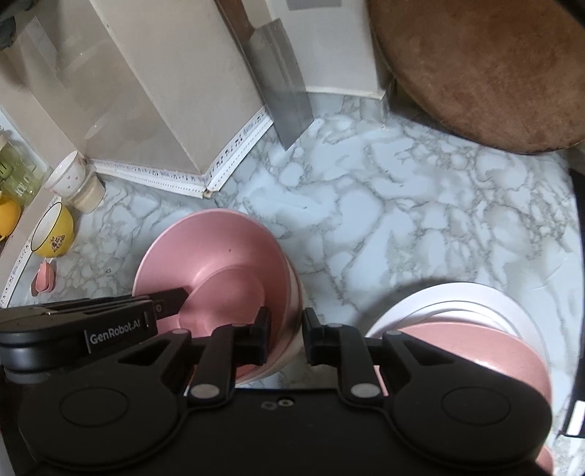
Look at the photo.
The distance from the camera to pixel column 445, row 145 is 34 centimetres.
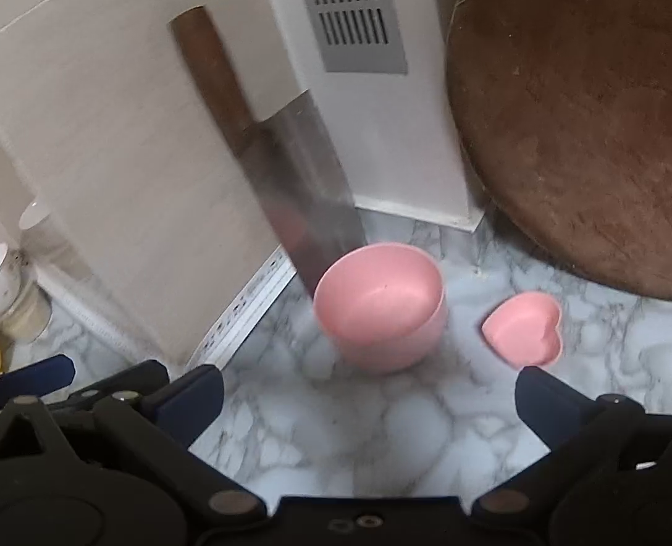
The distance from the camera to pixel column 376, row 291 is 44 centimetres.
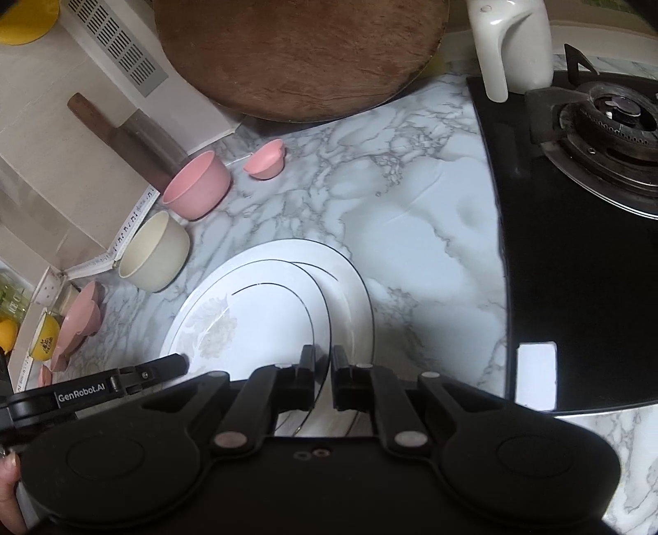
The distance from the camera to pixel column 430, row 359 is 18 centimetres.
